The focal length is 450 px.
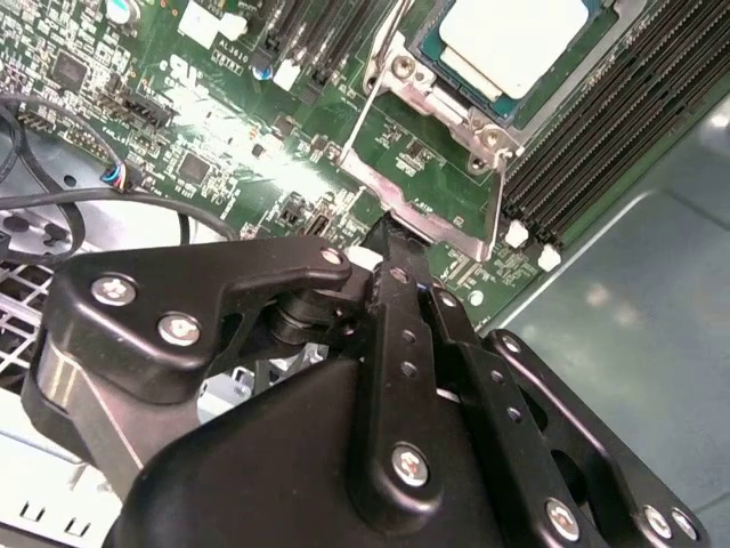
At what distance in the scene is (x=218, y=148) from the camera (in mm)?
194

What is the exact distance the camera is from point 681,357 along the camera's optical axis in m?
0.14

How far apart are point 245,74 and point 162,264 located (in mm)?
126

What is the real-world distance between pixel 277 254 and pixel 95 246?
0.593 ft

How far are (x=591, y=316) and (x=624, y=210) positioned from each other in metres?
0.05

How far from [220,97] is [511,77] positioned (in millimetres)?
115

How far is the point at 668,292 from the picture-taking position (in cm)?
16.0

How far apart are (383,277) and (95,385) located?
7.3 cm

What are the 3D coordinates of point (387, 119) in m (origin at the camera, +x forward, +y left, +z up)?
(0.187, -0.010, 0.063)

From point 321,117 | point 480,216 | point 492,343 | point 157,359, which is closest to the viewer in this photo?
point 157,359

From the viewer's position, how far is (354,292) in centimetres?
12.0

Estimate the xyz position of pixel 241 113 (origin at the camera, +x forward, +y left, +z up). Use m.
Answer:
(0.187, 0.050, 0.066)

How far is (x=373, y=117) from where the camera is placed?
18.7cm

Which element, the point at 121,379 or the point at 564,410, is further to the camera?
the point at 564,410

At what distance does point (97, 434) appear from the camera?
6.5cm

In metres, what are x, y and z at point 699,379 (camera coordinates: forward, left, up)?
(0.135, -0.102, -0.033)

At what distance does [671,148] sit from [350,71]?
140mm

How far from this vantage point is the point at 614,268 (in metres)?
0.19

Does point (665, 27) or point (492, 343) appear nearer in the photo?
point (492, 343)

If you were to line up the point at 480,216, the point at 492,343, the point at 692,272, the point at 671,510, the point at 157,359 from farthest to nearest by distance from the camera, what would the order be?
the point at 480,216 → the point at 692,272 → the point at 492,343 → the point at 671,510 → the point at 157,359

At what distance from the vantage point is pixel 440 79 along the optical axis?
0.578 ft

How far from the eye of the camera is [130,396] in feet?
0.22
